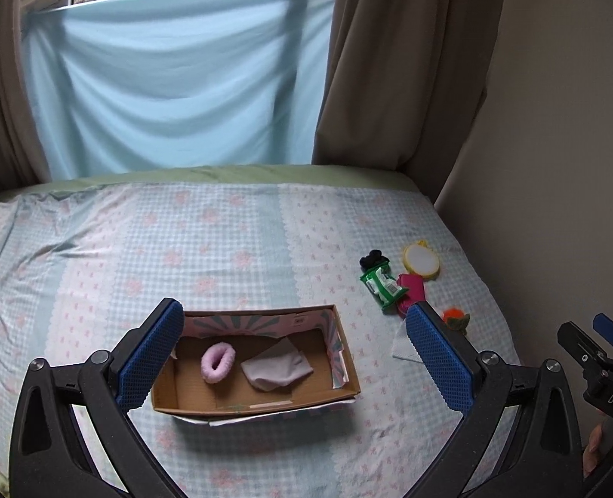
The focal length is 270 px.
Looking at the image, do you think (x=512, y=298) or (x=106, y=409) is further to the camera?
(x=512, y=298)

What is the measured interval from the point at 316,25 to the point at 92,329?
1.115 m

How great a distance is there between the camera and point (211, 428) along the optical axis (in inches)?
14.36

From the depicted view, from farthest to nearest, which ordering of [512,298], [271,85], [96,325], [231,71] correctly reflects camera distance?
1. [271,85]
2. [231,71]
3. [512,298]
4. [96,325]

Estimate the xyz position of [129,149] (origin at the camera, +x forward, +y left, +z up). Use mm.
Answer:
(868, 740, 401)

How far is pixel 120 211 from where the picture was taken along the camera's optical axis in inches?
24.51

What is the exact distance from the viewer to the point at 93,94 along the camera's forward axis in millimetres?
635

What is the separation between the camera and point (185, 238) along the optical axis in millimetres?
614

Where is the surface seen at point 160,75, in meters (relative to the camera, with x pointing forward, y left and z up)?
(0.687, 0.519, 0.608)

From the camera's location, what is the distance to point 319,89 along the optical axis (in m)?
0.890

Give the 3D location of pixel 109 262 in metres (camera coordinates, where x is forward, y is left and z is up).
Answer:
(0.522, 0.483, -0.045)

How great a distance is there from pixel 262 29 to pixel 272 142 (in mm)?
480

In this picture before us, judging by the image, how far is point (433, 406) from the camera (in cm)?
43.6

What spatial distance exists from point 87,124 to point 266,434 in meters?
1.212

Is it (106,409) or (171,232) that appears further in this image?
(171,232)

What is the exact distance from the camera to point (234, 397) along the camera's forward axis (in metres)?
0.412

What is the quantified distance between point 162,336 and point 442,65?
99.9cm

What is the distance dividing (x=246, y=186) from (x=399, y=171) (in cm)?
61.1

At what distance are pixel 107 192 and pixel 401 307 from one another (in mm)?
892

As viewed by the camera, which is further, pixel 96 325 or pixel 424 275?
pixel 424 275

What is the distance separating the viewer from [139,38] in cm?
54.8

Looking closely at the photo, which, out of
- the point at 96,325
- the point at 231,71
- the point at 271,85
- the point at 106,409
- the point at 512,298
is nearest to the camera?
the point at 106,409

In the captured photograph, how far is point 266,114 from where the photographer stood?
36.48 inches
